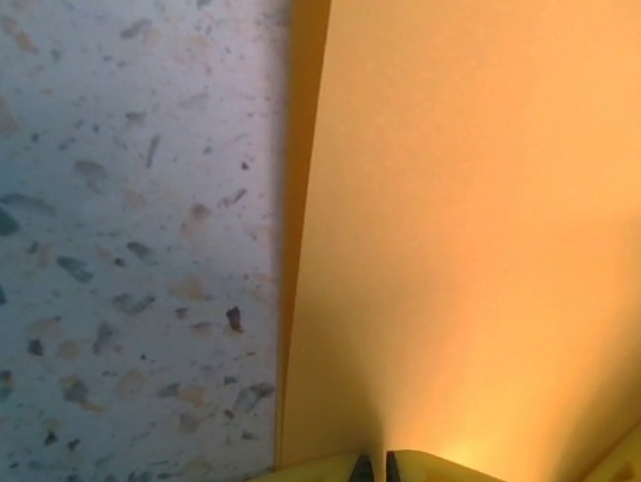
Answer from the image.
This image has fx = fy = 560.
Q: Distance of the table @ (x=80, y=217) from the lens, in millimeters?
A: 62 millimeters
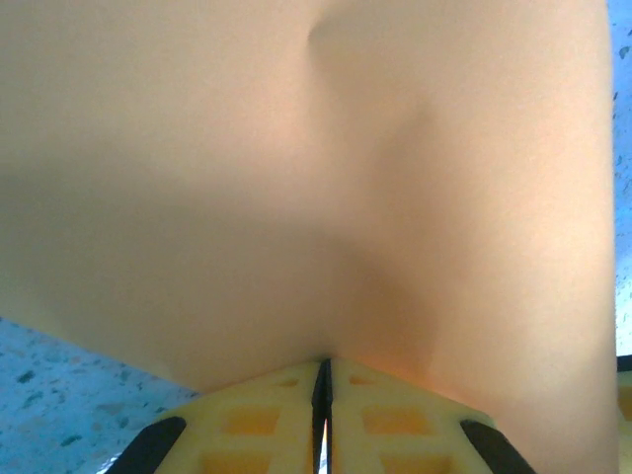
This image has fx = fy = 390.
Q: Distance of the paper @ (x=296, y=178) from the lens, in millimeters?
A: 67 millimeters
